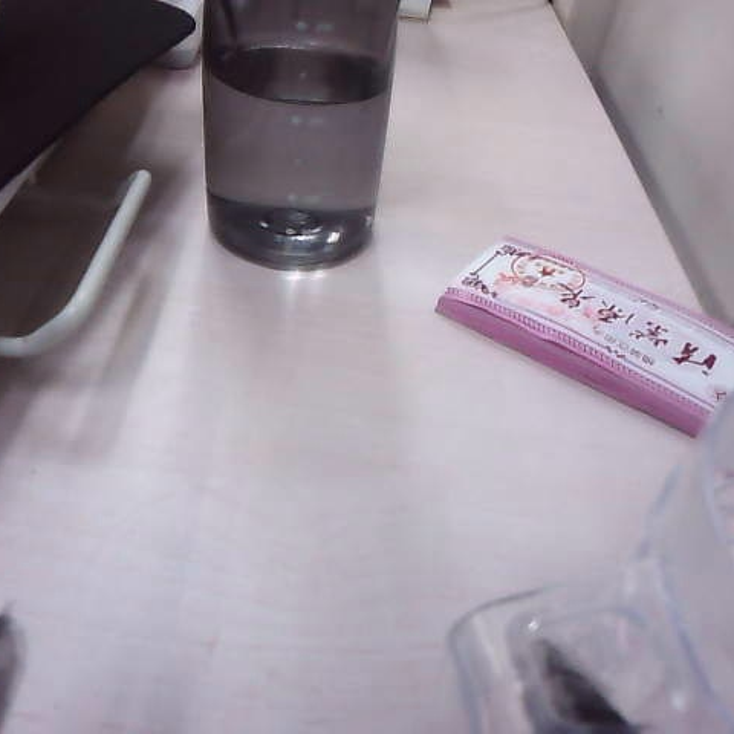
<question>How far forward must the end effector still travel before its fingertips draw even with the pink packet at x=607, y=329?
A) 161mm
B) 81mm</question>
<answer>A</answer>
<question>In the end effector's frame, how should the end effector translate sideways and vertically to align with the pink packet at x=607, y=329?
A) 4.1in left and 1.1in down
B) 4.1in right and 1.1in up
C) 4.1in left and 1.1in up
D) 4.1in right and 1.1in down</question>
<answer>D</answer>
